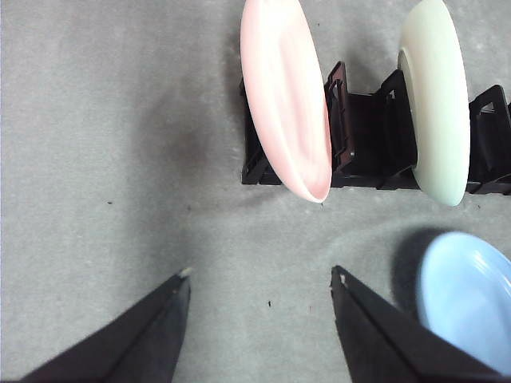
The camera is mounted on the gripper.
Q: Should the pink plate at pixel x=302, y=132 go down or up in the frame in order to reach the blue plate at pixel x=464, y=281?
A: down
Q: Taking the black rack at pixel x=371, y=125 as the fixed target, in which direction, right or left, must the blue plate at pixel x=464, y=281 travel within the frame?
A: left
Q: Which horizontal direction in the frame leads the blue plate at pixel x=464, y=281 to the pink plate at pixel x=302, y=132?
A: left
Q: Ignoring horizontal offset, is the blue plate at pixel x=464, y=281 down or up from the black rack at pixel x=371, y=125 in the frame?
A: down
